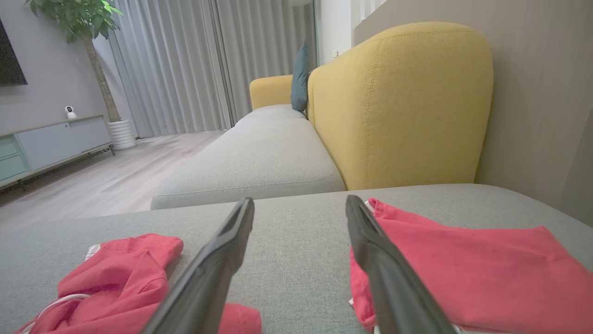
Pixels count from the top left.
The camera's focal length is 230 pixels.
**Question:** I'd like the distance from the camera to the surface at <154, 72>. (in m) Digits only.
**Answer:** 3.35

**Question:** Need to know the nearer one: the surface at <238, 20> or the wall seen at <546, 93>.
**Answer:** wall seen at <546, 93>

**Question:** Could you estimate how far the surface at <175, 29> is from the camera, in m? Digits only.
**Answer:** 3.16

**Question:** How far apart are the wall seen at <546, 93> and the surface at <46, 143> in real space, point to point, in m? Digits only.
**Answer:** 3.09

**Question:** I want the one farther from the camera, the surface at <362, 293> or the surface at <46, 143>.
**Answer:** surface at <46, 143>

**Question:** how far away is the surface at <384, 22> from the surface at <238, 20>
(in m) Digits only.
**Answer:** 2.88

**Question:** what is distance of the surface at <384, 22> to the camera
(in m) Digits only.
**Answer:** 1.08

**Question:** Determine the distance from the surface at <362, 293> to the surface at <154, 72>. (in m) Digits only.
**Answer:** 4.23

